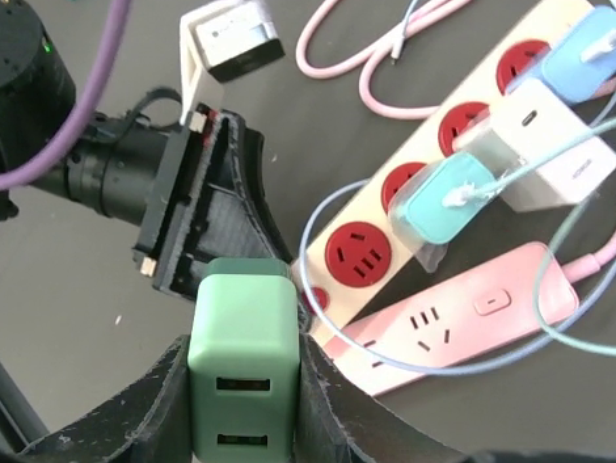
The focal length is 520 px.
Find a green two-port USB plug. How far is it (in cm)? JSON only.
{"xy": [244, 366], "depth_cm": 11.9}
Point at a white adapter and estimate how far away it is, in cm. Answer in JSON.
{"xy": [552, 167], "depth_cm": 23.1}
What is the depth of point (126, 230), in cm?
45.1
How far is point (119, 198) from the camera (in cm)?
28.7
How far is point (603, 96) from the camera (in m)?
0.294
